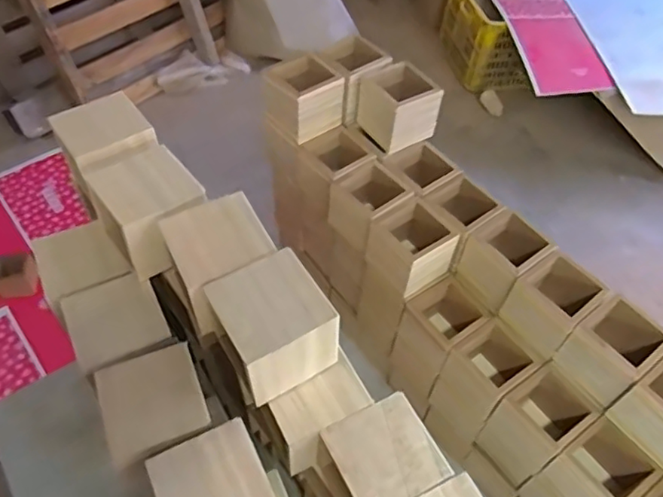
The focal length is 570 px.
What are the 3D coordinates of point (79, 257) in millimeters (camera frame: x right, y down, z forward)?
(-277, 10, 626)

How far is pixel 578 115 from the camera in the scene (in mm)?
2133

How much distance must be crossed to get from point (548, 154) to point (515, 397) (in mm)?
1715

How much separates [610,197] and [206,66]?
1.684 meters

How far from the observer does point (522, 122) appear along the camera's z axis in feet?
7.348

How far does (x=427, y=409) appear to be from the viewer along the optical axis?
38.17 inches

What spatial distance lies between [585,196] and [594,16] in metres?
0.856

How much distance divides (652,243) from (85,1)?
7.325 ft

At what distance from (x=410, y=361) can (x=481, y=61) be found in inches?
71.27

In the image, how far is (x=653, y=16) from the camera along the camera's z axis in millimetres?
2391

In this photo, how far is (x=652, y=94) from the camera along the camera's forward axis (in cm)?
203.0

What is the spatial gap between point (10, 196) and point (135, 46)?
2.465ft

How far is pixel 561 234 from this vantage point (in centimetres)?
199.9

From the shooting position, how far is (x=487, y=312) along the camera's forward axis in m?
0.850

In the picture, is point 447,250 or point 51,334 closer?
point 447,250

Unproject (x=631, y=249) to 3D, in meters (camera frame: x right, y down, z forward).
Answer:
(1.080, 0.004, 2.047)

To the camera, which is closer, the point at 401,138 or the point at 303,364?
the point at 303,364

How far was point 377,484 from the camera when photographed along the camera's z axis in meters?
0.494

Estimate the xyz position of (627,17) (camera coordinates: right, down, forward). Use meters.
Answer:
(1.254, -0.977, 2.407)

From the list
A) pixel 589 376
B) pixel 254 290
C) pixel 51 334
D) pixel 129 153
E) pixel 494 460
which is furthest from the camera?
pixel 51 334

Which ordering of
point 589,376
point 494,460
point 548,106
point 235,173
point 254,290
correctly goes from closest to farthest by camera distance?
point 254,290 < point 589,376 < point 494,460 < point 235,173 < point 548,106

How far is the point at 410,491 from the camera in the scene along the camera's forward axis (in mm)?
496

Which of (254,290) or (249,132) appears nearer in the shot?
(254,290)
